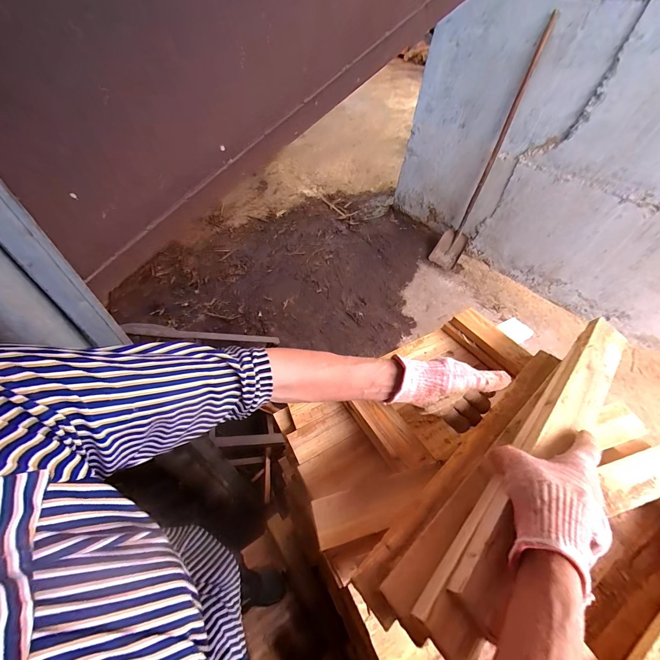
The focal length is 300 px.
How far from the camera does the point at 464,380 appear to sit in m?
0.37

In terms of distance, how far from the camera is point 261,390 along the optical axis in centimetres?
35.8

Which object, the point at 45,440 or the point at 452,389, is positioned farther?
the point at 452,389

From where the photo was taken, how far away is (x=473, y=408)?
1.475 ft

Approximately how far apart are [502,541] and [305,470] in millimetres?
271

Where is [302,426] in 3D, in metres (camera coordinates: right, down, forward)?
(-0.046, 0.161, 0.500)

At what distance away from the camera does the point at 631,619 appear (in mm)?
358

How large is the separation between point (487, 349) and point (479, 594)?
0.42 meters

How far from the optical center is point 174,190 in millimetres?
677

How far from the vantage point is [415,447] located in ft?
1.47

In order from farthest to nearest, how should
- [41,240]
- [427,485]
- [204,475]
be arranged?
[204,475] > [41,240] > [427,485]

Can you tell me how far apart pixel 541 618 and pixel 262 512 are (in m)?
1.85

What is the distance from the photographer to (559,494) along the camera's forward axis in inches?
9.87

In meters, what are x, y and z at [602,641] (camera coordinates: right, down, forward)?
(0.312, 0.356, 0.344)

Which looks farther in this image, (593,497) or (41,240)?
(41,240)

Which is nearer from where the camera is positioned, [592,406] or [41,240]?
[592,406]

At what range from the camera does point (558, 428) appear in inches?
13.79

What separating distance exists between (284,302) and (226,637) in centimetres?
262.1

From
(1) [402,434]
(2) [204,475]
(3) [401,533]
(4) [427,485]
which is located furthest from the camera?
(2) [204,475]

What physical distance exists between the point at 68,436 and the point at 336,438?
368 mm

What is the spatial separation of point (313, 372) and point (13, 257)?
1.788 ft

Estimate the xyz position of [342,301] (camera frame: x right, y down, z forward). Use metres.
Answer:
(0.119, -0.263, 2.835)

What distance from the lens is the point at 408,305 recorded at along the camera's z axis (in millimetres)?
2836
